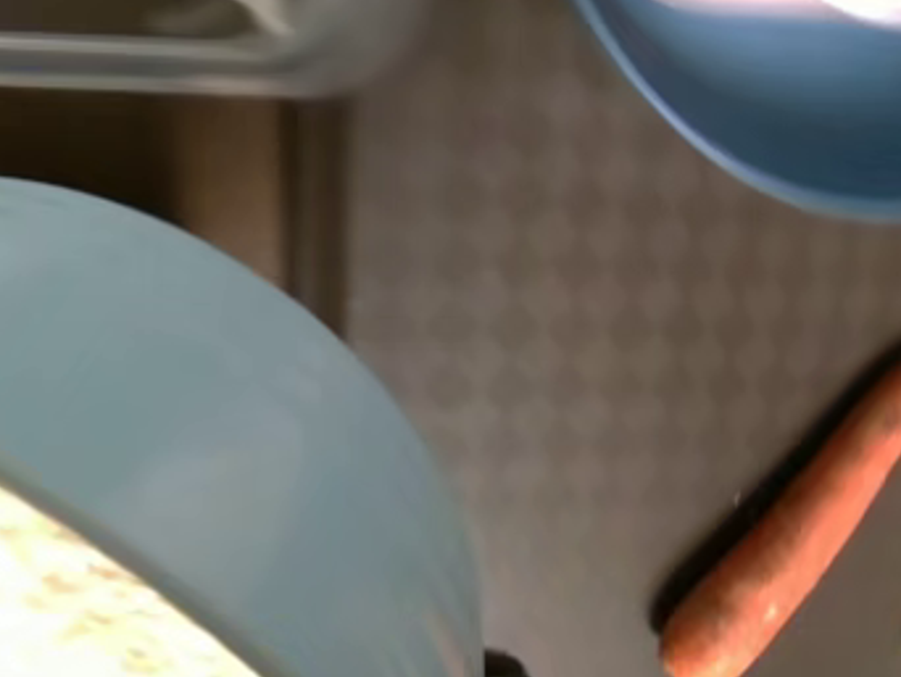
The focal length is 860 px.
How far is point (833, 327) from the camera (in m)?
0.27
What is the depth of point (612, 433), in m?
0.26
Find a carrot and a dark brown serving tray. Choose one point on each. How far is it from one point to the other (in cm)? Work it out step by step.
Carrot: pixel (723, 625), depth ≈ 26.3 cm
Dark brown serving tray: pixel (612, 320), depth ≈ 24.8 cm
Gap across the image ≈ 9.9 cm
Depth gap = 26.3 - 24.8 = 1.5 cm
Straight-line distance = sqrt(gap across the image^2 + depth gap^2) = sqrt(9.9^2 + 1.5^2) = 10.0 cm
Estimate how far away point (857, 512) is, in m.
0.27
